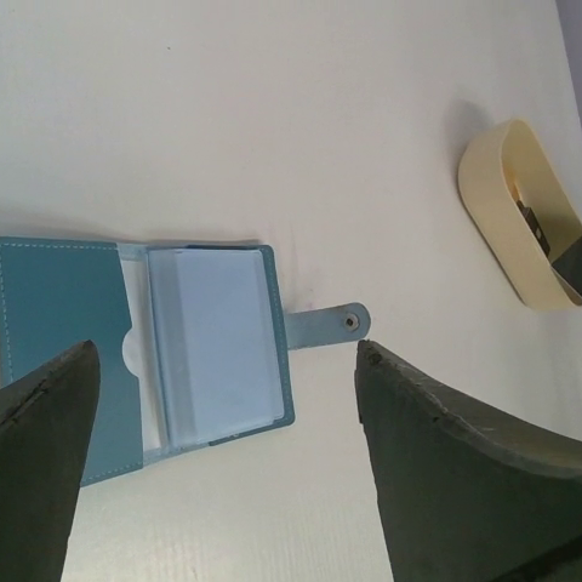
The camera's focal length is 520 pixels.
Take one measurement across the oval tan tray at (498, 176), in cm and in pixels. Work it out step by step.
Physical size ≈ 17.9 cm
Edges: (481, 134), (571, 307)
Size in pixels = √((571 - 481)² + (307 - 134)²) = 195 px
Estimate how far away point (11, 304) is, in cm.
20.3
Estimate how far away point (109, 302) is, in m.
0.233
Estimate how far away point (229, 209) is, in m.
0.300
